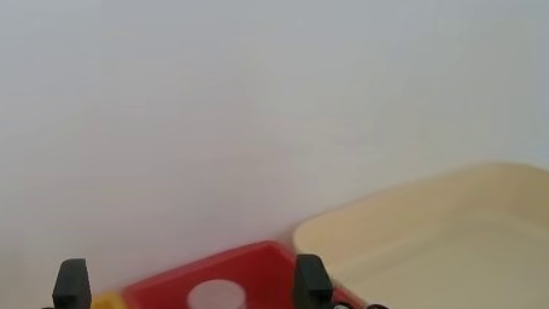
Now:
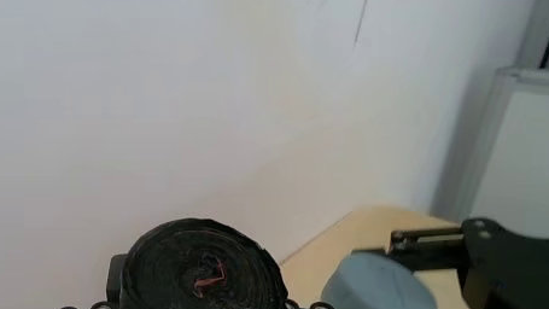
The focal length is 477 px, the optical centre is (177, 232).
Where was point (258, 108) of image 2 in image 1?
[326, 42]
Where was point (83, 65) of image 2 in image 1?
[149, 3]
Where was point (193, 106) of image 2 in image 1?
[252, 38]
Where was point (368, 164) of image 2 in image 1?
[494, 113]
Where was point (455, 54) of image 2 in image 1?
out of view
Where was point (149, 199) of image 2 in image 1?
[210, 112]
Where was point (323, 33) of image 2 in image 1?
out of view
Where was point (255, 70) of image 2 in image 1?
[319, 8]
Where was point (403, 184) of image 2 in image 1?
out of view
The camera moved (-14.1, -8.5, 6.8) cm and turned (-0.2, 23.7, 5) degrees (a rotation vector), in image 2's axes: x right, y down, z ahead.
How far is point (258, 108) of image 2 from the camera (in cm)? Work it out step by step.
In image 1: (326, 42)
Lens distortion: small
Corrected for the turn = (326, 42) rotated by (0.2, -23.7, -5) degrees = (108, 43)
Shift in x = 108 − 258 = -150 px
Pixels from centre = 108 − 177 = -69 px
Depth = (focal length × move right − pixels from centre × move ahead) ÷ shift = (477 × (-14.1) − (-69) × 6.8) ÷ (-150) = (-6725.7 − (-469.2)) ÷ (-150) = -6256.5 ÷ (-150) = 41.7 cm
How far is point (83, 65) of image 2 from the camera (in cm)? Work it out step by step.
In image 1: (149, 3)
Lens distortion: small
Corrected for the turn = (149, 3) rotated by (0.2, -23.7, -5) degrees = (-91, -16)
Shift in x = -91 − 83 = -174 px
Pixels from centre = -91 − 177 = -268 px
Depth = (focal length × move right − pixels from centre × move ahead) ÷ shift = (477 × (-14.1) − (-268) × 6.8) ÷ (-174) = (-6725.7 − (-1822.4)) ÷ (-174) = -4903.3 ÷ (-174) = 28.2 cm
